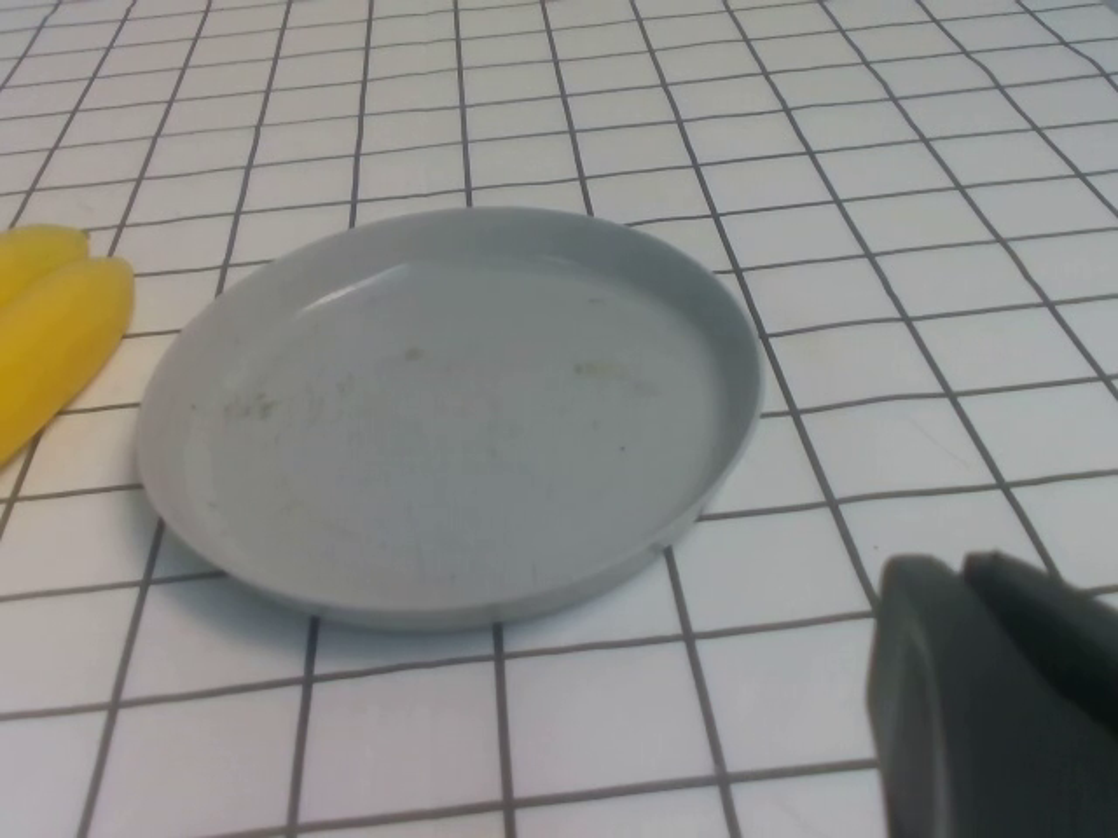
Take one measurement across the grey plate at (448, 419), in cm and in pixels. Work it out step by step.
Actual span ≈ 18.4 cm
Opposite edges: (140, 419), (755, 419)
Span in pixels = 755 - 140 = 615 px
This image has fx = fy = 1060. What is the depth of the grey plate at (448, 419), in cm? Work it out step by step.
Depth = focal length · actual span / span in pixels = 1060 · 18.4 / 615 = 31.7 cm
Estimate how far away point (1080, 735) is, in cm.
7.0
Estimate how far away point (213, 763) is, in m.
0.254
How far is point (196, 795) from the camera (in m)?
0.248
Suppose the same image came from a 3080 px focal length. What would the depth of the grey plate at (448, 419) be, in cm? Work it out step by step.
Depth = focal length · actual span / span in pixels = 3080 · 18.4 / 615 = 92.1 cm
